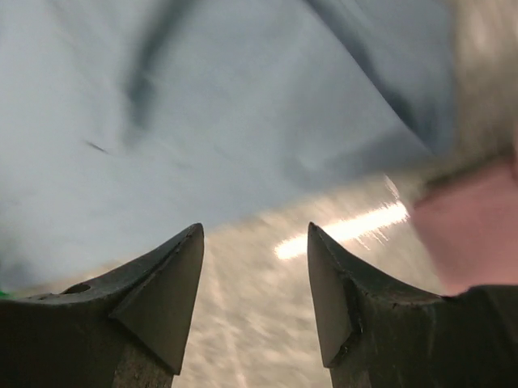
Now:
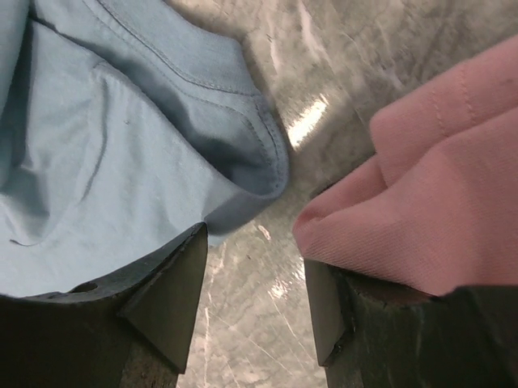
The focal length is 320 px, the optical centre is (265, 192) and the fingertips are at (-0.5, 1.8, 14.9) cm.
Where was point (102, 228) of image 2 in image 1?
[210, 152]
